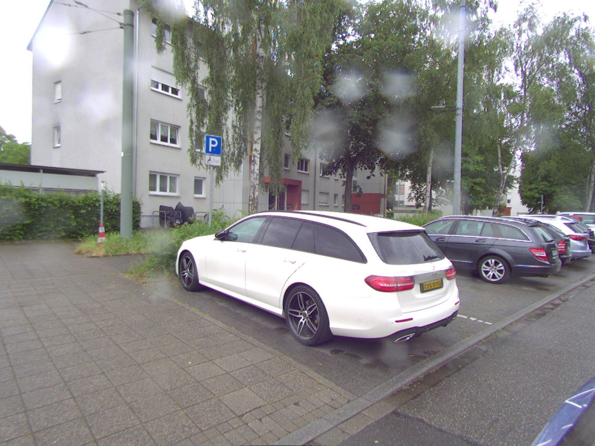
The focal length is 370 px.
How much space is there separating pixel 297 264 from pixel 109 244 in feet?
23.7

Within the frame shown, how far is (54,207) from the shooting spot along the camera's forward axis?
1158 centimetres

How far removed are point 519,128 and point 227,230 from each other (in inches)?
1114

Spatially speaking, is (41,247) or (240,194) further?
(240,194)

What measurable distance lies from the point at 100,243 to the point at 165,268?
3760 mm

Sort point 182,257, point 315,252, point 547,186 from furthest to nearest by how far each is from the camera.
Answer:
1. point 547,186
2. point 182,257
3. point 315,252

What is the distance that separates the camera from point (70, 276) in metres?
6.70

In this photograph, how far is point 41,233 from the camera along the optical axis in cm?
1141

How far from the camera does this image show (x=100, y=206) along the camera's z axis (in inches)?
496

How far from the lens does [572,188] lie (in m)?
60.8

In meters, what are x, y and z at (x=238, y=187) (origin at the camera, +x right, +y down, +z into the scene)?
(-3.53, -2.02, 21.80)

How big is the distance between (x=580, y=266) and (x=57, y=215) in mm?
16622

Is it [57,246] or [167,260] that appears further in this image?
[57,246]

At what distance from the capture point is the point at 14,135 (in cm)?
6613

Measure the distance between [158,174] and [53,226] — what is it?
837 cm

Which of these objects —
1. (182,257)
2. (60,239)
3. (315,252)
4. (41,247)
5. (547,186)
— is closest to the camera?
(315,252)

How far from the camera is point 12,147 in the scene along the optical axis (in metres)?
54.1

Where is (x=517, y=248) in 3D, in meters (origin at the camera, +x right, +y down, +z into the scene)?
(4.78, 0.53, 8.27)

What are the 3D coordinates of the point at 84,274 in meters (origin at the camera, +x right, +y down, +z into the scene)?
(-4.10, 0.95, 6.94)

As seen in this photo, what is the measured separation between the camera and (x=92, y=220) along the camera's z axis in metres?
12.5

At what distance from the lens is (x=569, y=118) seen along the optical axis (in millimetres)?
30182

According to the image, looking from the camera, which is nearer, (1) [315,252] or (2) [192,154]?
(1) [315,252]

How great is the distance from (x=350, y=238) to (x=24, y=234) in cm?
1153
